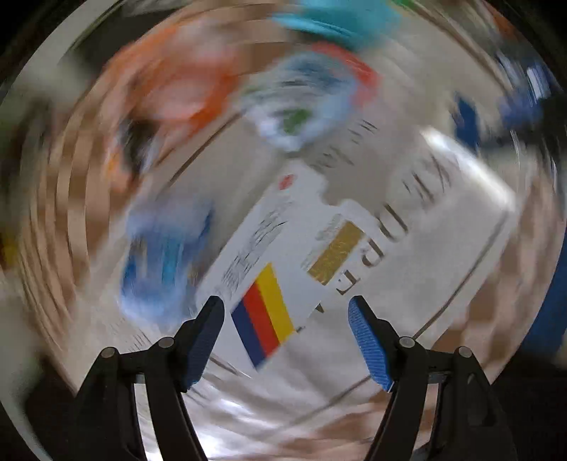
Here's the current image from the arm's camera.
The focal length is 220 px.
Tell me the distance from the viewpoint to the spot at pixel (332, 274). Use inches. Digits only.
Answer: 5.7
Work out how far the spot at pixel (399, 228) is from the camera's viewpoint. Use inches. Digits only.
Answer: 5.5
So how far away from us is the spot at pixel (344, 293) in this picture (inches)? Digits only.
Answer: 5.7
Tell me how far into the scene the spot at pixel (352, 133) sits, measured from the camera. Use inches. Digits only.
Answer: 5.7
How far is the spot at pixel (352, 133) away from the spot at pixel (332, 274) (inches)? Digits only.
Answer: 4.2
Say the depth of the spot at pixel (253, 279). Use inches. Digits only.
Answer: 6.0
Let me check the distance from the spot at pixel (119, 216) to the spot at pixel (253, 279). Use inches. Digits only.
Answer: 5.7
Estimate depth: the spot at pixel (119, 216). Use inches. Digits only.
Answer: 6.3
